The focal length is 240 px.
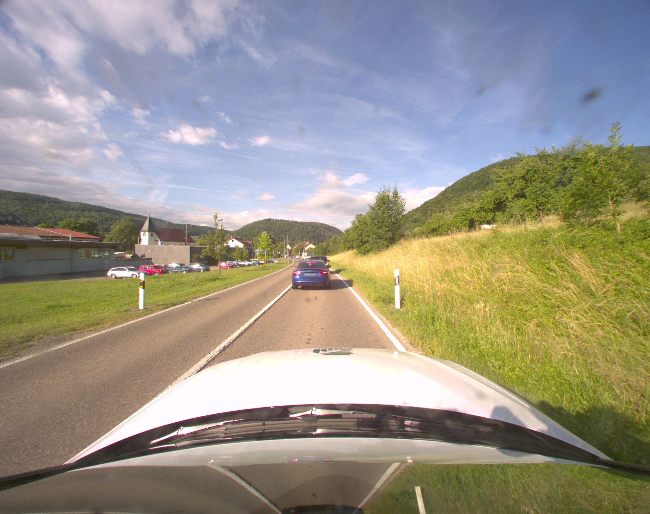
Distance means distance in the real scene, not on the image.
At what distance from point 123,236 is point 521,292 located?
9538 cm

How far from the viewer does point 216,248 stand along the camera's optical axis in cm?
2909

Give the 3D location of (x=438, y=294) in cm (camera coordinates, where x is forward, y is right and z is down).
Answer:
(657, 295, 103)

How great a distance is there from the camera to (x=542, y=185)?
2032 cm

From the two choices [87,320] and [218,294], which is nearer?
[87,320]

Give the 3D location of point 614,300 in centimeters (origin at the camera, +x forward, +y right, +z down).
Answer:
(397, 466, 73)

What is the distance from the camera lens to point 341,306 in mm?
7406

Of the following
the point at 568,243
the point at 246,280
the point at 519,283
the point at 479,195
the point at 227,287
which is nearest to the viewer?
the point at 519,283

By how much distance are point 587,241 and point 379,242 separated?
2088cm

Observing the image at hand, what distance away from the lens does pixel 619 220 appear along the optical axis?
22.9ft

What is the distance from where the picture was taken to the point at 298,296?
31.5ft

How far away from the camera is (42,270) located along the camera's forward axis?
111 feet

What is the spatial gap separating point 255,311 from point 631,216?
35.2 feet

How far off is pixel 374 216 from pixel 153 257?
197ft

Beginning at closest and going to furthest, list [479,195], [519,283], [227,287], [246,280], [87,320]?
[519,283] → [87,320] → [227,287] → [246,280] → [479,195]

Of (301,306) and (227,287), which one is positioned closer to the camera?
(301,306)

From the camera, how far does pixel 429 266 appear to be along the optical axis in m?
10.3

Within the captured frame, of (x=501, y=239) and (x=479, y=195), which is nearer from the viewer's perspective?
(x=501, y=239)

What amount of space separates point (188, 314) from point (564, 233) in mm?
11214

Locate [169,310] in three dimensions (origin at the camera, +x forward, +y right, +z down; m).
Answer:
(7.11, -4.67, 1.60)

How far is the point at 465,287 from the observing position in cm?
640

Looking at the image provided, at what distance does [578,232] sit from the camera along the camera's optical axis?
6.99 metres

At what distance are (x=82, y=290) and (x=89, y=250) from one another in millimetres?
32417
